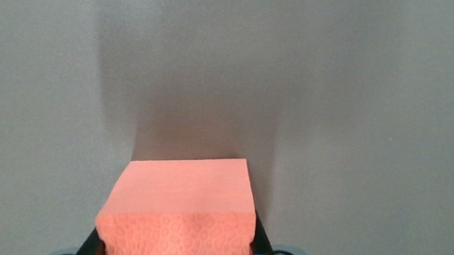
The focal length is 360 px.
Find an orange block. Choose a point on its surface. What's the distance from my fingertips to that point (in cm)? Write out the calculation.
Where the fingertips would meet: at (181, 225), depth: about 16.4 cm
Orange block: at (175, 222), depth: about 12.3 cm
Forward = object depth - fingertip depth = 12.3 - 16.4 = -4.1 cm
Right of the fingertips: about 0.1 cm
Down from the fingertips: about -1.6 cm
Straight-line distance = sqrt(forward^2 + right^2 + down^2) = sqrt((-4.1)^2 + 0.1^2 + (-1.6)^2) = 4.4 cm
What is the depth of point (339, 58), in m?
0.177
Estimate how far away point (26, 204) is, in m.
0.189
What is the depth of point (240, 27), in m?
0.174
